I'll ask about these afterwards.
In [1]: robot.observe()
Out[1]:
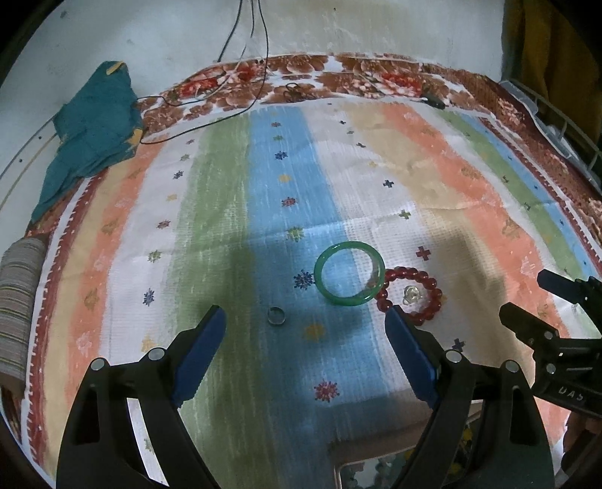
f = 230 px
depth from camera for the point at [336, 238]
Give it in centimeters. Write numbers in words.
twenty-seven centimetres

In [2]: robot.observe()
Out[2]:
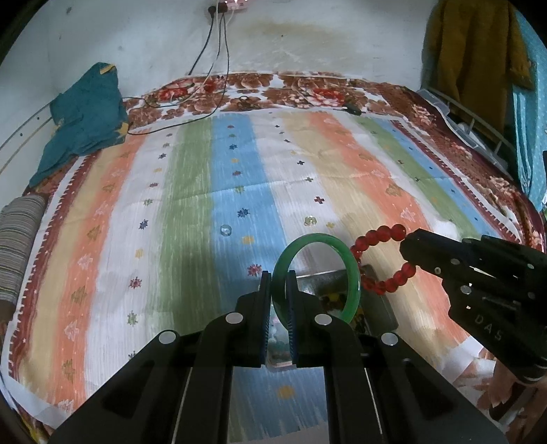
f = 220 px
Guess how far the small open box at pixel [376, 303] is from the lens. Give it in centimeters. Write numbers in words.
twenty-two centimetres

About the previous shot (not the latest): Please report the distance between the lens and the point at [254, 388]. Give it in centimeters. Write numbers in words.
eighteen centimetres

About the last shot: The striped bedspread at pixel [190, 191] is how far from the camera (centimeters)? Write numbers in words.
forty-one centimetres

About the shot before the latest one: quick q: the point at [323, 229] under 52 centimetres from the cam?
yes

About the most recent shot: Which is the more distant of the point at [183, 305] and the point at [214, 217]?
the point at [214, 217]

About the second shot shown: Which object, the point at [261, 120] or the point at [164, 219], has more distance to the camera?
the point at [261, 120]

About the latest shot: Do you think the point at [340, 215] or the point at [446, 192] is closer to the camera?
the point at [340, 215]

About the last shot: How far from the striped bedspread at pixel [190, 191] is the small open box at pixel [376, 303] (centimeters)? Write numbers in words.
thirty-eight centimetres

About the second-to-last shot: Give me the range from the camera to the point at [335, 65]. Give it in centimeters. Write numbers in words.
fifty-nine centimetres

